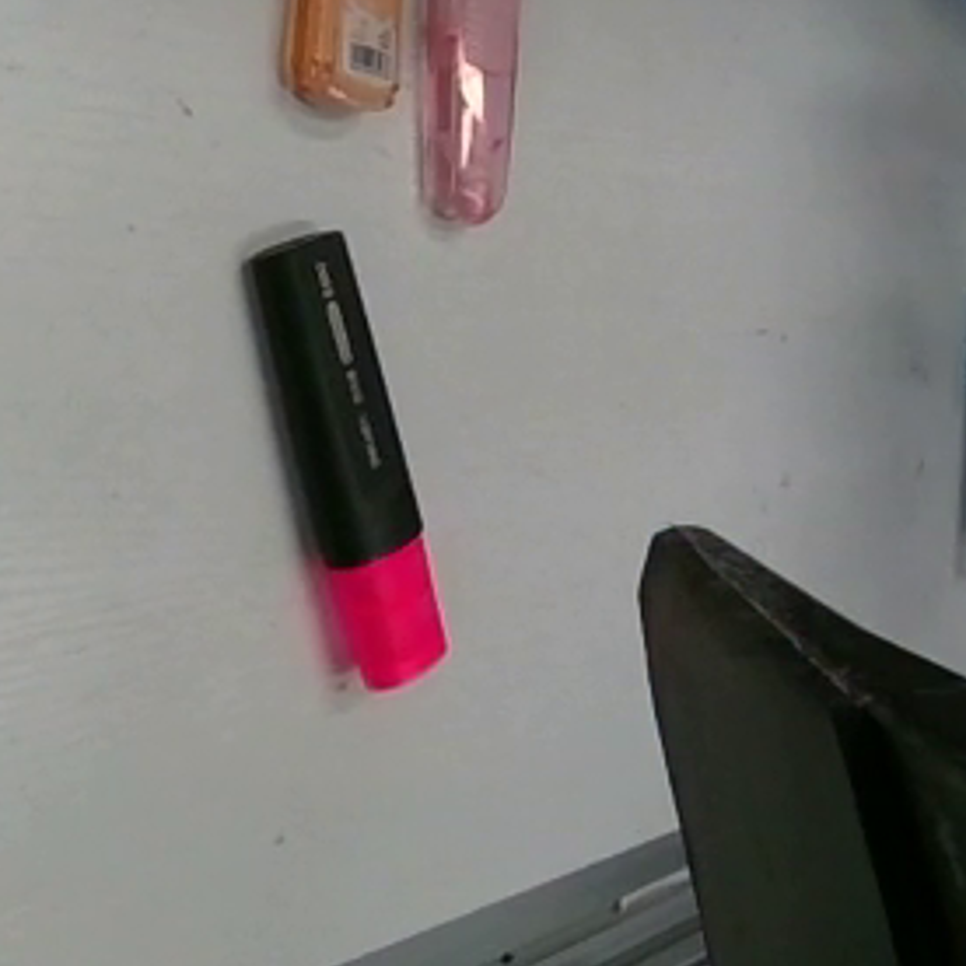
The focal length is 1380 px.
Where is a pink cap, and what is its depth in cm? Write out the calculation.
Position in the image: (386, 621)
Edge pixels: (337, 636), (436, 602)
Size in the image = sqrt((436 - 337)^2 + (636 - 602)^2) = 105 px
True size ≈ 2.5 cm
Distance from the camera = focal length * true size / size in the image = 1380 * 2.5 / 105 = 32.9 cm
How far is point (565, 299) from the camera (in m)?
0.38
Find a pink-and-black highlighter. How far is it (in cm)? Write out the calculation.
Position in the image: (365, 523)
Edge pixels: (292, 243), (405, 684)
Size in the image = sqrt((405 - 292)^2 + (684 - 243)^2) = 455 px
True size ≈ 10.5 cm
Distance from the camera = focal length * true size / size in the image = 1380 * 10.5 / 455 = 31.8 cm
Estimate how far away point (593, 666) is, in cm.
39.4
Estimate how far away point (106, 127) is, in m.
0.28
